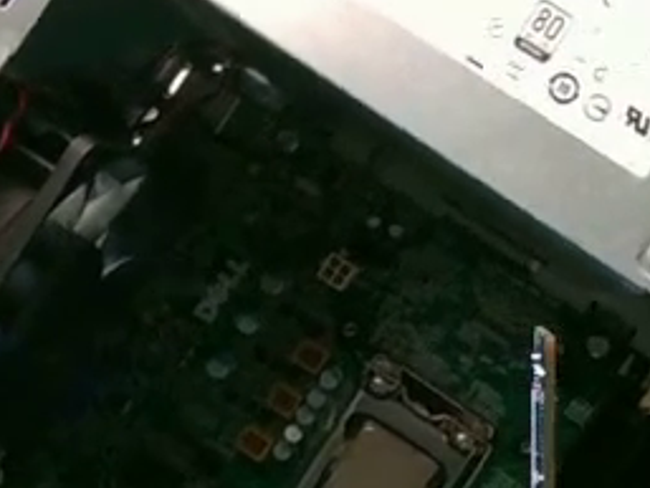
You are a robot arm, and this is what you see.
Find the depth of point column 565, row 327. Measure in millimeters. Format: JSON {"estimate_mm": 348}
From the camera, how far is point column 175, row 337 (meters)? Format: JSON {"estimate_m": 0.366}
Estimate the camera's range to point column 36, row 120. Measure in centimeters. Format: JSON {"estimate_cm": 23.1}
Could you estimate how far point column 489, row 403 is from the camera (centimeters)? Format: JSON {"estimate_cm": 34.9}
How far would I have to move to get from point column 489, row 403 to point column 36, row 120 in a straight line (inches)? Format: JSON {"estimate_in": 7.4}
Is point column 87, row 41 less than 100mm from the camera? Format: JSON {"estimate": false}
